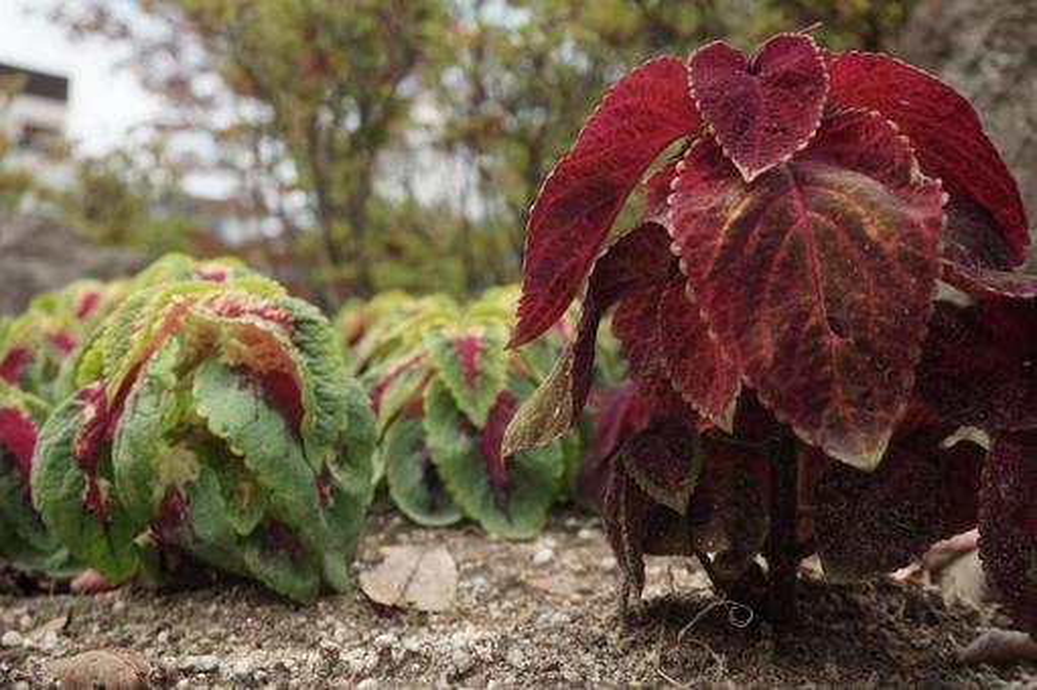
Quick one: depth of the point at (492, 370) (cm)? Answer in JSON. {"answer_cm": 100.9}
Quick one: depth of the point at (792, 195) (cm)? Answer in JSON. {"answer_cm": 61.7}
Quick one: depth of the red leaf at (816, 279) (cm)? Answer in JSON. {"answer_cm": 60.3}
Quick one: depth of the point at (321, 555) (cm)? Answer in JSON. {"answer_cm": 82.8}
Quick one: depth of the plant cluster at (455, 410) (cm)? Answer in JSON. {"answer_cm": 101.4}
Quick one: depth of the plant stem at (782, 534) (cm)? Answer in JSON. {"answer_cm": 72.1}
